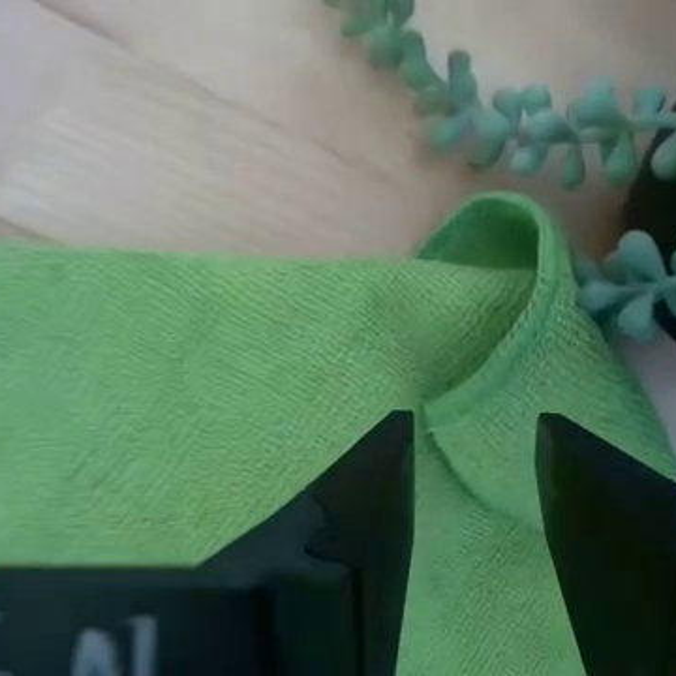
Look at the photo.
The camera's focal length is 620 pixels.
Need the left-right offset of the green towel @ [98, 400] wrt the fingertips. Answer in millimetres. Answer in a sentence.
Seen from the wrist camera, the green towel @ [98, 400] is offset from the fingertips by 82 mm left.
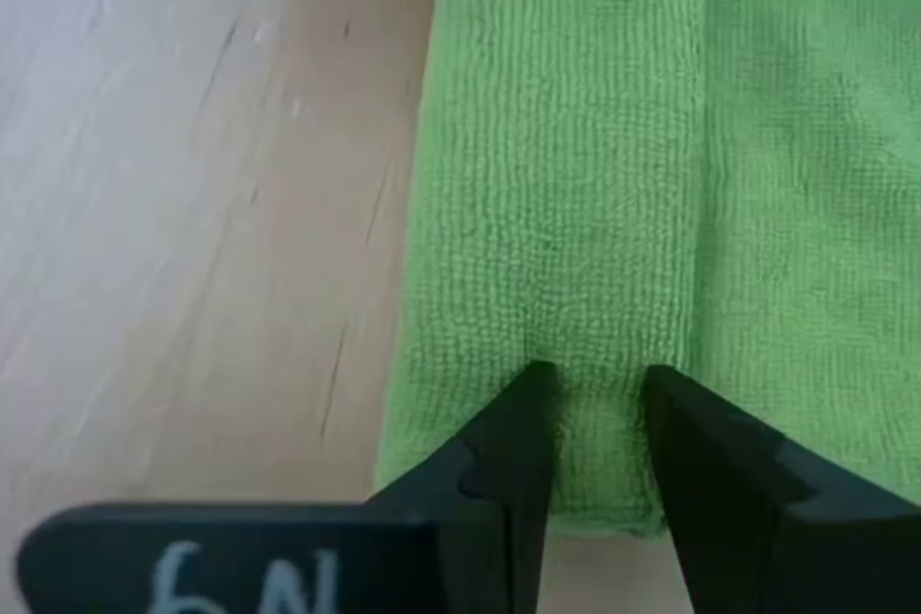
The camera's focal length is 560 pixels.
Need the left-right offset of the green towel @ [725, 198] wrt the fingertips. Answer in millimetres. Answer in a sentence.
Seen from the wrist camera, the green towel @ [725, 198] is offset from the fingertips by 32 mm right.
